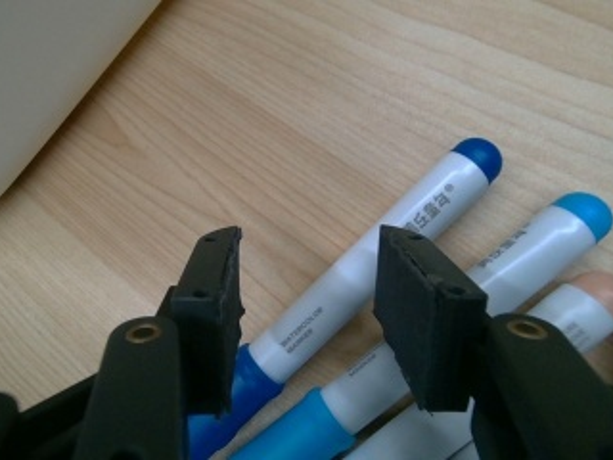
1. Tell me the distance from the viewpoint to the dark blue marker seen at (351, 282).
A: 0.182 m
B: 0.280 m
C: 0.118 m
C: 0.118 m
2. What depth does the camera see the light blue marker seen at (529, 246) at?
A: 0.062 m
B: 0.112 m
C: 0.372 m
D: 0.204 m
B: 0.112 m
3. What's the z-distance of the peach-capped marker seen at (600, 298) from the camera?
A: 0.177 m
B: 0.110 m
B: 0.110 m
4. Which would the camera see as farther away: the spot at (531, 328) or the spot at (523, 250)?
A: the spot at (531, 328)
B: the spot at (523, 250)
B: the spot at (523, 250)
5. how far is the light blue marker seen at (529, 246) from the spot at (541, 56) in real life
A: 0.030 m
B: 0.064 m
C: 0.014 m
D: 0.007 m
B: 0.064 m
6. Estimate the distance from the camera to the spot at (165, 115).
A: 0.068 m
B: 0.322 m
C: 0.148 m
C: 0.148 m
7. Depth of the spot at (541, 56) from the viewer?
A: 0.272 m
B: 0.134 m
B: 0.134 m
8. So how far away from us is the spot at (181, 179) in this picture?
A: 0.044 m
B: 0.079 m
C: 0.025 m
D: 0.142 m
D: 0.142 m
